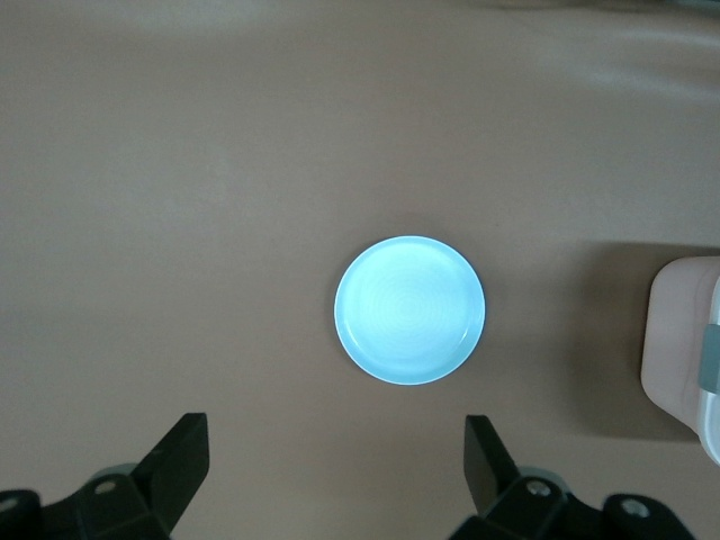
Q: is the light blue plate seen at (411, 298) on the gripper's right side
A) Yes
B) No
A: A
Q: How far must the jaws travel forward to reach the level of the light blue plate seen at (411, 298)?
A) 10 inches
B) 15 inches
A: B
